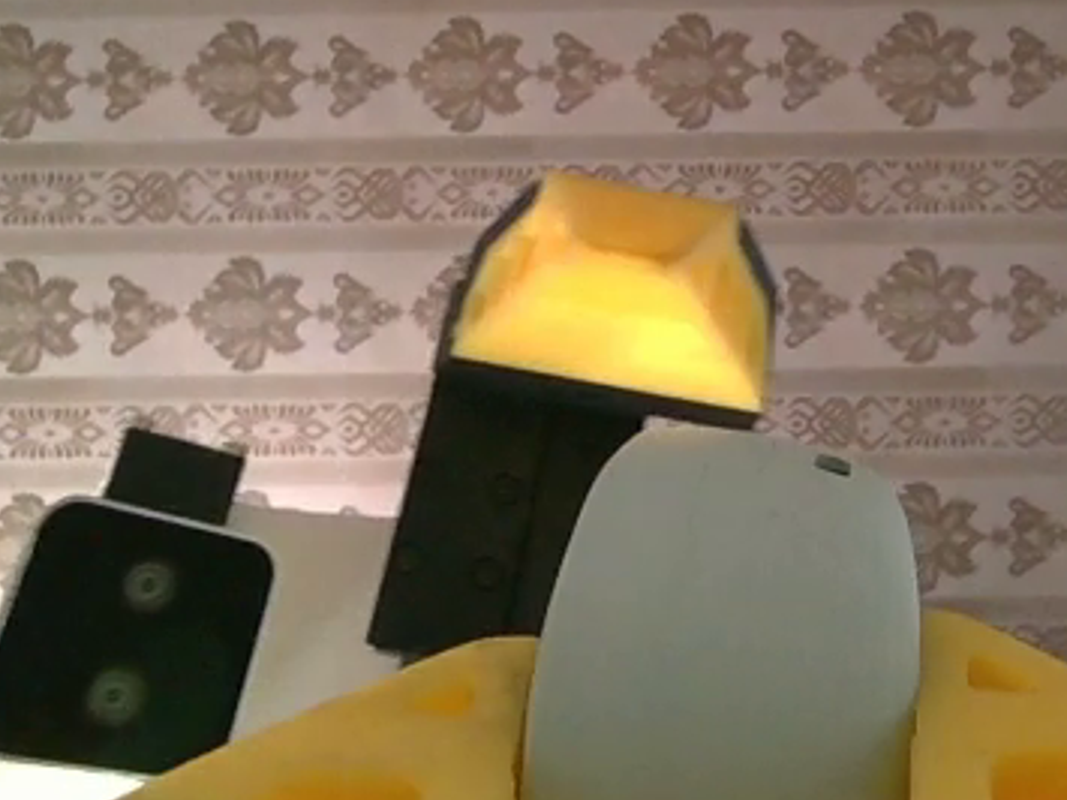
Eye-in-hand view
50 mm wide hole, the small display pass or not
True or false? true
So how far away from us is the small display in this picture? 195 mm
